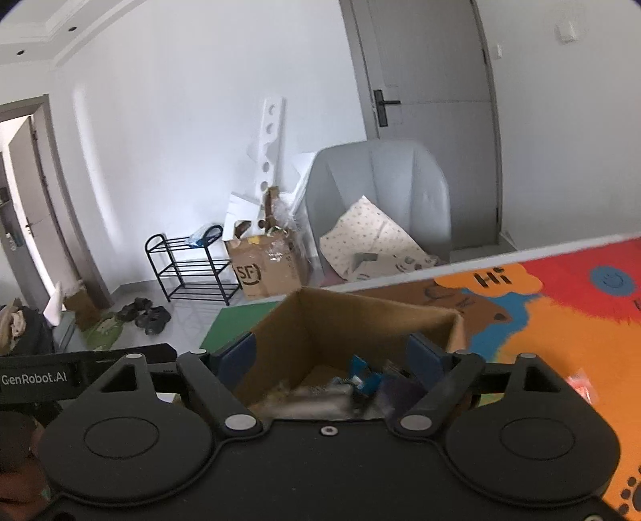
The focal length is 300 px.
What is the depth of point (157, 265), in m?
2.123
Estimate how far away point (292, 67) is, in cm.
147.6
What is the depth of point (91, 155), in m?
1.711
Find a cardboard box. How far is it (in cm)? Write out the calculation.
Location: (270, 265)
Edges: (235, 271), (305, 257)
Size in pixels = √((305 − 235)² + (271 − 257)²) = 71 px
Actual size ≈ 43.5 cm
Depth = focal length × actual size ÷ size in pixels = 300 × 43.5 ÷ 71 = 183.8 cm
